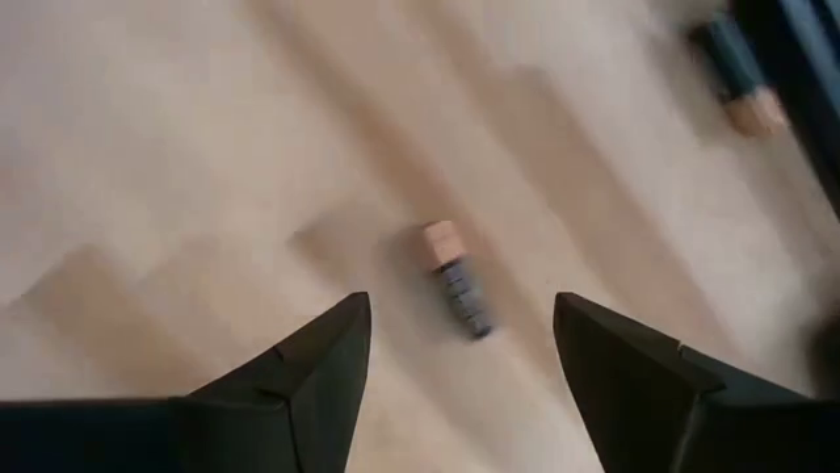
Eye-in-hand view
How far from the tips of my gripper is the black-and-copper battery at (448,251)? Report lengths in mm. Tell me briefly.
57mm.
